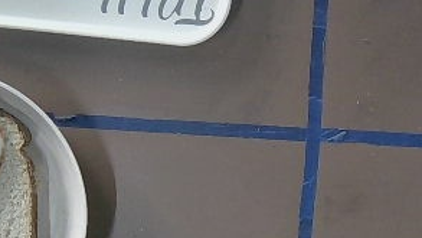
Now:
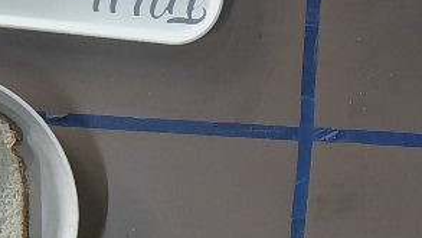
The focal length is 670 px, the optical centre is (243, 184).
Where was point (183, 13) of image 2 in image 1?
[191, 15]
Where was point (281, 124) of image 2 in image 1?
[289, 125]
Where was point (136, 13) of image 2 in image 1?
[144, 14]
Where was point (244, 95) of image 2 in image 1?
[251, 96]
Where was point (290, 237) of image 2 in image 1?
[297, 237]
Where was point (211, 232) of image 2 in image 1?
[218, 233]
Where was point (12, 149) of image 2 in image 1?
[20, 150]
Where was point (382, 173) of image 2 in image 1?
[389, 174]
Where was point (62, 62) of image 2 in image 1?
[70, 64]
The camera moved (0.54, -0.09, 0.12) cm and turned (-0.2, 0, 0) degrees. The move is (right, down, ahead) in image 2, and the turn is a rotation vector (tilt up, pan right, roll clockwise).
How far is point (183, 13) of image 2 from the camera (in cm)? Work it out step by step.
Match in image 1: (191, 15)
Lens distortion: small
Corrected for the turn = (191, 15) rotated by (0.2, 0, 0) degrees = (191, 13)
Parallax in x = 191 - 183 = 8 px, too small to triangulate
Depth ≈ 47.2 cm
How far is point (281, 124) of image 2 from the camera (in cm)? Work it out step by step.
Match in image 1: (289, 125)
Lens distortion: small
Corrected for the turn = (289, 125) rotated by (0.2, 0, 0) degrees = (289, 123)
Parallax in x = 289 - 281 = 8 px, too small to triangulate
Depth ≈ 48.2 cm
